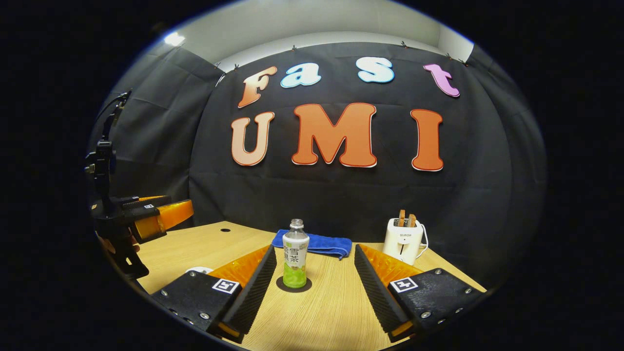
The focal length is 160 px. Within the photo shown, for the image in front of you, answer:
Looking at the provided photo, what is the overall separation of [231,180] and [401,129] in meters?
0.920

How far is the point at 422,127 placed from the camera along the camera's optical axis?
1.730ft

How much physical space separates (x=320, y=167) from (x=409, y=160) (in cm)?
38.6

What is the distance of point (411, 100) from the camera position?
547mm

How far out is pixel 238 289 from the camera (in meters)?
0.061

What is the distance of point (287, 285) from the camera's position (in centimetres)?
30.8

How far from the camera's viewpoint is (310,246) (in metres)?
0.568

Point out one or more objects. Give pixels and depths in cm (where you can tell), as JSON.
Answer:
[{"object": "dark round coaster", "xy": [294, 290], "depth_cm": 30.4}, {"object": "teacup", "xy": [199, 269]}, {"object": "towel", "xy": [317, 243], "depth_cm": 59.4}, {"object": "toaster", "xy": [404, 239], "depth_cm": 37.9}, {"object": "water bottle", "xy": [295, 260]}]

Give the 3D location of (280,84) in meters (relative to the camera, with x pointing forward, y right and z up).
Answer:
(0.802, -0.209, 0.684)

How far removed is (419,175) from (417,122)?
266 mm

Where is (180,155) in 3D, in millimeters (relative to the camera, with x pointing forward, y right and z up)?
(757, -895, 186)

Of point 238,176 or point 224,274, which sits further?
point 238,176

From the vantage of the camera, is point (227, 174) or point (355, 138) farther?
point (227, 174)

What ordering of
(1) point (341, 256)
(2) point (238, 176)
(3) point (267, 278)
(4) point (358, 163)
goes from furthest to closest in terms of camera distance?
(2) point (238, 176) > (4) point (358, 163) > (1) point (341, 256) > (3) point (267, 278)

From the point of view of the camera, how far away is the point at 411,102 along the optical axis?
1.796 ft

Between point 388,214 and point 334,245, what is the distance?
26.8cm

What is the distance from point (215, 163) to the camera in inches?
33.58

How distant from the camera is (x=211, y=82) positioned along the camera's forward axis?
96.4 centimetres
